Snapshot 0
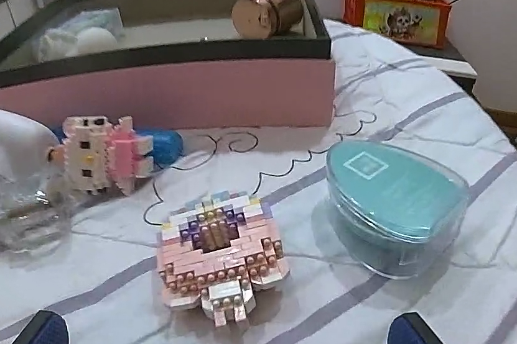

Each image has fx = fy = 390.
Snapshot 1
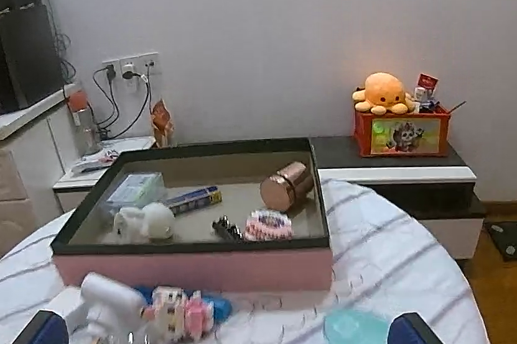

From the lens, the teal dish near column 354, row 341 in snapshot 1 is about 26.0 cm away.
